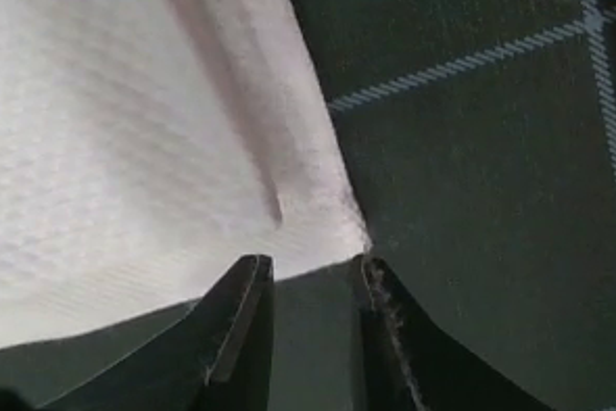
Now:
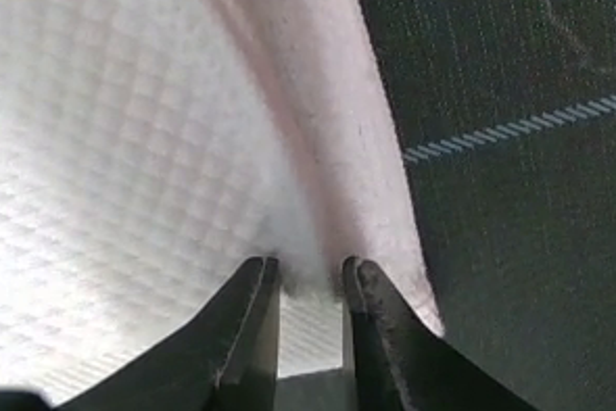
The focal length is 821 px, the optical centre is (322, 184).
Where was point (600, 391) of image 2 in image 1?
[584, 289]
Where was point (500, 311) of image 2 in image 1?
[490, 220]
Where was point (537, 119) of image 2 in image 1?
[510, 46]
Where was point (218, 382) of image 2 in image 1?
on the gripper
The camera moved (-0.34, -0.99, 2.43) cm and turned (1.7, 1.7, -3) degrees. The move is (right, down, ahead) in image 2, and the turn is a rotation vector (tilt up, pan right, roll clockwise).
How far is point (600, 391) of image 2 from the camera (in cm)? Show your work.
In image 1: (584, 289)
Lens distortion: small
Corrected for the turn = (584, 289) rotated by (-1.7, -1.7, 3) degrees = (552, 326)
Disparity in y = 326 - 391 = -65 px
Pixels from centre = 326 - 184 = 142 px
Depth = (focal length × move down - pixels from centre × move ahead) / disparity = (821 × (-0.99) - 142 × 2.43) / (-65) = (-812.79 - 345.06) / (-65) = -1157.85 / (-65) = 17.8 cm
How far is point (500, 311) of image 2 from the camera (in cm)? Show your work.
In image 1: (490, 220)
Lens distortion: small
Corrected for the turn = (490, 220) rotated by (-1.7, -1.7, 3) degrees = (462, 252)
Disparity in y = 252 - 311 = -59 px
Pixels from centre = 252 - 184 = 68 px
Depth = (focal length × move down - pixels from centre × move ahead) / disparity = (821 × (-0.99) - 68 × 2.43) / (-59) = (-812.79 - 165.24) / (-59) = -978.03 / (-59) = 16.6 cm
